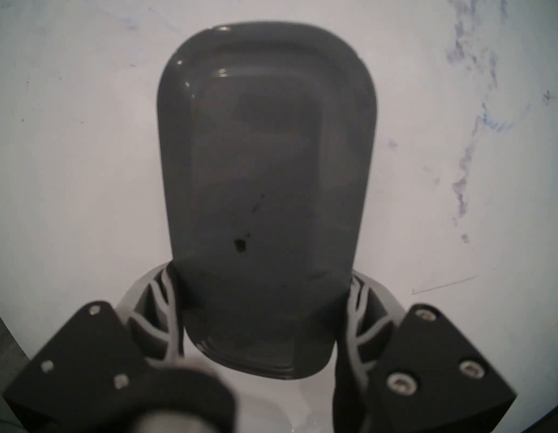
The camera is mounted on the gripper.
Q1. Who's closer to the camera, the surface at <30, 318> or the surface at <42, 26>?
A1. The surface at <42, 26>.

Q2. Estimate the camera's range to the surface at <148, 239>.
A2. Around 0.122 m.

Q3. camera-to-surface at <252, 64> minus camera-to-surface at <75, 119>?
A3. Around -0.036 m.

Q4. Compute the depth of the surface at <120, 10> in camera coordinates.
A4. Around 0.071 m.

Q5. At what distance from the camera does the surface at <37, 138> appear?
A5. Around 0.103 m.

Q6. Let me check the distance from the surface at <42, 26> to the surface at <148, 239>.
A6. Around 0.106 m.

